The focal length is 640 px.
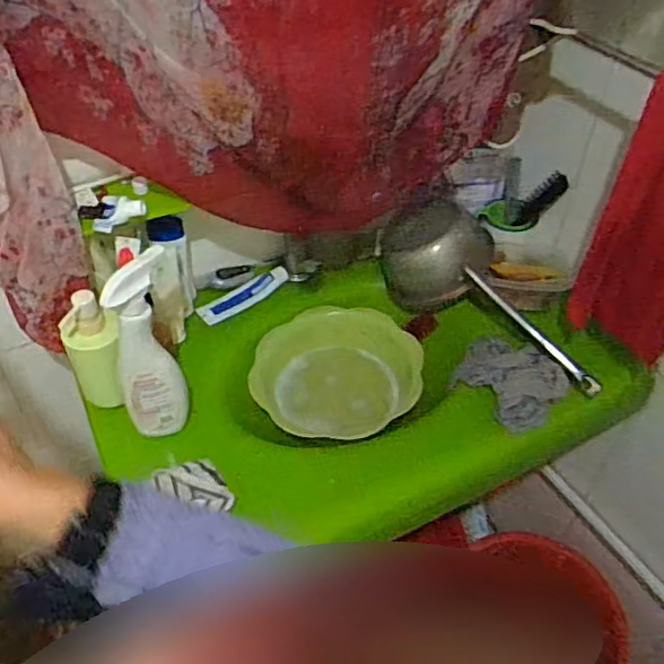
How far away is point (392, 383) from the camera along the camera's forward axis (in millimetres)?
1020

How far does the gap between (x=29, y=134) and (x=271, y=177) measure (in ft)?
1.00

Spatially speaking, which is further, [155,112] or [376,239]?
[376,239]

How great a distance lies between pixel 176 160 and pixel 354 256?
39.1cm

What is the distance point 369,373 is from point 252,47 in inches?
20.40

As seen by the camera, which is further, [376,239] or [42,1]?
[376,239]

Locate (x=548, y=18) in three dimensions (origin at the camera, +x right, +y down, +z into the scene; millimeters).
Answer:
(272, -394, 798)

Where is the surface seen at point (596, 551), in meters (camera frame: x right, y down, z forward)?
(0.497, 0.413, 1.194)

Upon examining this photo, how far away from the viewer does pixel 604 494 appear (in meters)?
1.16

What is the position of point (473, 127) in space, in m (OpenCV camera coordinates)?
(0.193, -0.280, 0.868)

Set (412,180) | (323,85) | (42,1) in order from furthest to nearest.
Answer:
(412,180) > (323,85) > (42,1)

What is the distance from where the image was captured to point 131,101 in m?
0.79

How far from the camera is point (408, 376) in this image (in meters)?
1.01

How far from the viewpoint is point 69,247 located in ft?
2.64

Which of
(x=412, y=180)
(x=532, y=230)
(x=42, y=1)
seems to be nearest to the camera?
(x=42, y=1)

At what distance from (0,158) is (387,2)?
0.47 meters

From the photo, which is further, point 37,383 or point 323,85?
point 37,383

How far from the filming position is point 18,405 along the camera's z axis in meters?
1.07

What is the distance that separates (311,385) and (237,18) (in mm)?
547

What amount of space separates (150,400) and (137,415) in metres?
0.03

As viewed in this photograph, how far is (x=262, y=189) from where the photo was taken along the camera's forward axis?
35.06 inches

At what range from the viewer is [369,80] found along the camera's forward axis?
80.5 cm

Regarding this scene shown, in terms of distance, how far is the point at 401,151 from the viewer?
880 mm
